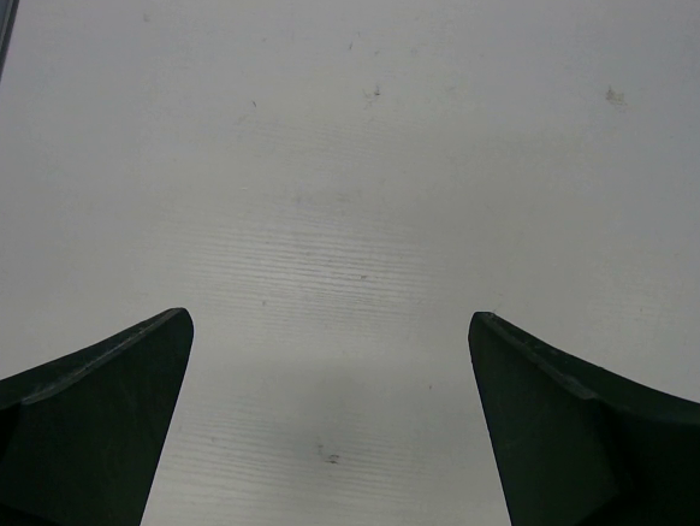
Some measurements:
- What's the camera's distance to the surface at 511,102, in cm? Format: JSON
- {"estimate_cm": 36.7}
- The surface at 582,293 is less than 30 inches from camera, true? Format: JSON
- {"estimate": true}
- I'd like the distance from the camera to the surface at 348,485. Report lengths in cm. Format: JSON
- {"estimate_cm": 32.1}
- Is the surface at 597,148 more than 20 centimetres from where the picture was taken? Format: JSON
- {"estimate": true}
